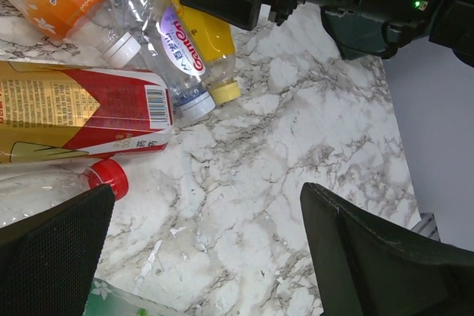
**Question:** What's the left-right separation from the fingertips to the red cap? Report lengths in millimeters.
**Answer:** Left 74 millimeters.

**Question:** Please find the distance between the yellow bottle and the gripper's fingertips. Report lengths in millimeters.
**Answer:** 226 millimeters.

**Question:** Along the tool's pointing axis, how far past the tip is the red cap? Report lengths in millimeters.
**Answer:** 56 millimeters.

